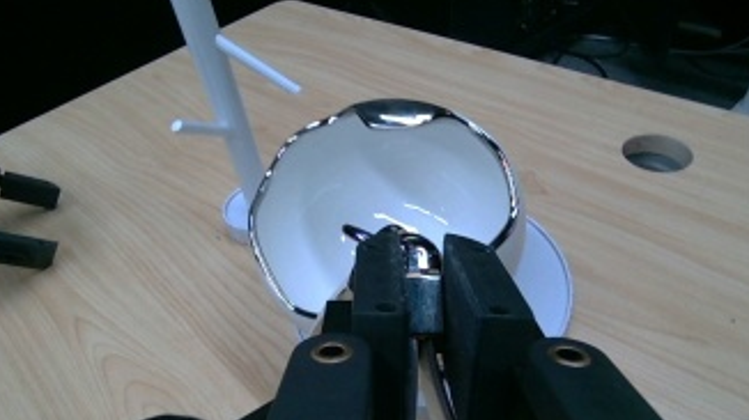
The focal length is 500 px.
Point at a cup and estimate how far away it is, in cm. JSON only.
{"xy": [389, 164], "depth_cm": 29.8}
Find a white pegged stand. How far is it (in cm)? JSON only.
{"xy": [210, 47], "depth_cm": 27.9}
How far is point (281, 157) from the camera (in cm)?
26.3
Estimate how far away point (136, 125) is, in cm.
50.3
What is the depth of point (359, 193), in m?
0.306
